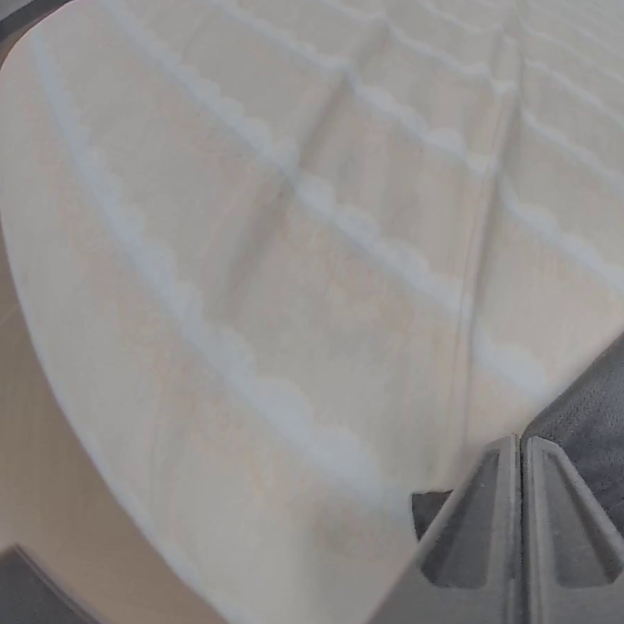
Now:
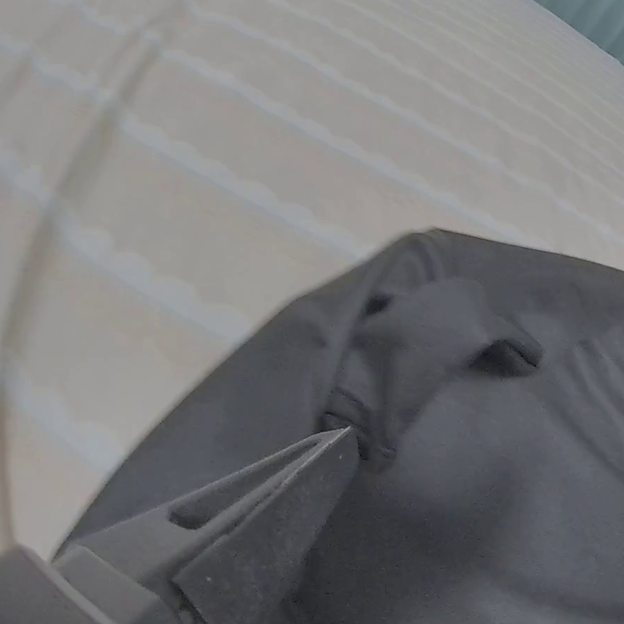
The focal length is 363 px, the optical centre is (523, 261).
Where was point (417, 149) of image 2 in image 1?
out of view
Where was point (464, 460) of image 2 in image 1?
out of view
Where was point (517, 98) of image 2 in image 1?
out of view
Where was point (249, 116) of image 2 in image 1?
out of view
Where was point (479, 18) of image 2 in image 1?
out of view
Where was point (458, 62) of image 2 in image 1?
out of view
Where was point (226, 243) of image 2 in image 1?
out of view
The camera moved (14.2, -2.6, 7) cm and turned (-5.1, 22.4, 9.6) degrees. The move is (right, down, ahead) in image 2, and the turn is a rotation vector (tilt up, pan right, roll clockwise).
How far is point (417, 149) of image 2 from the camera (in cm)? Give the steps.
Same point in image 1: out of view, so can't triangulate
Depth ~ 28.2 cm
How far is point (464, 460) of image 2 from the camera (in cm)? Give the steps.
Same point in image 1: out of view, so can't triangulate
Depth ~ 16.7 cm
